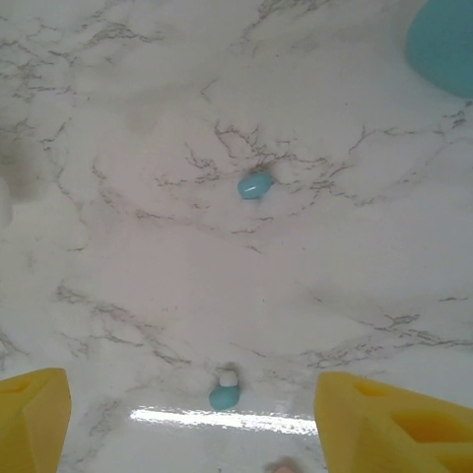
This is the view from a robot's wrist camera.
is the teal case at (466, 40) left of your jaws? (yes/no) -> No.
Does forward motion of 10 cm put the gripper's fingertips on the far side of the point level with the teal case at (466, 40)? (yes/no) -> No.
